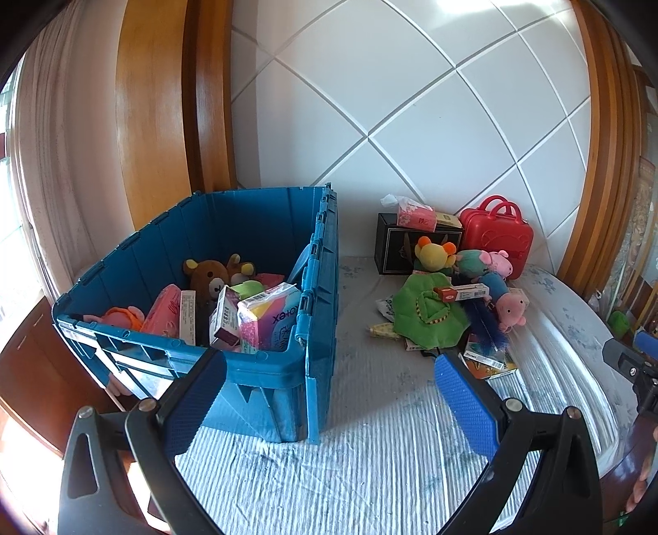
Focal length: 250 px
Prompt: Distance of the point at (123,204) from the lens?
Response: About 62 centimetres.

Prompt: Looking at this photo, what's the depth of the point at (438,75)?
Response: The point at (438,75) sits about 46 centimetres away.

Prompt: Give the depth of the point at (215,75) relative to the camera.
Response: 43 centimetres from the camera.

